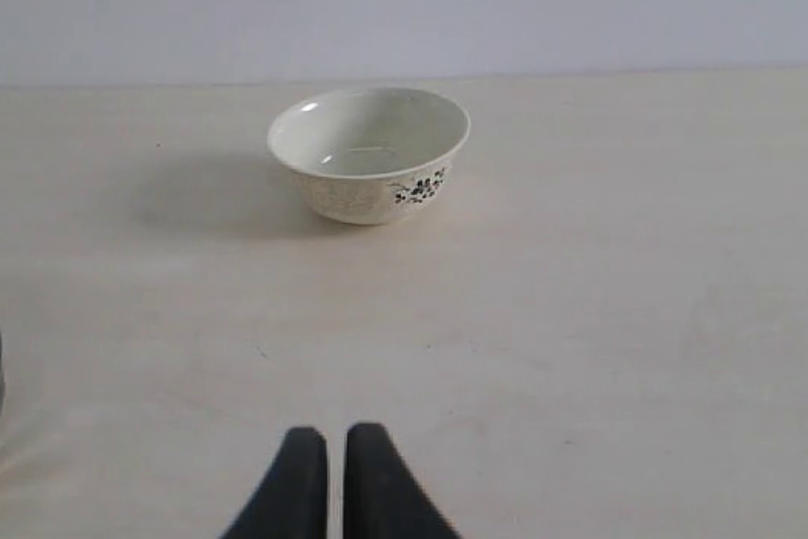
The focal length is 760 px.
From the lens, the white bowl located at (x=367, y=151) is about 52.6 cm away.
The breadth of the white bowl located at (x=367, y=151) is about 11.3 cm.
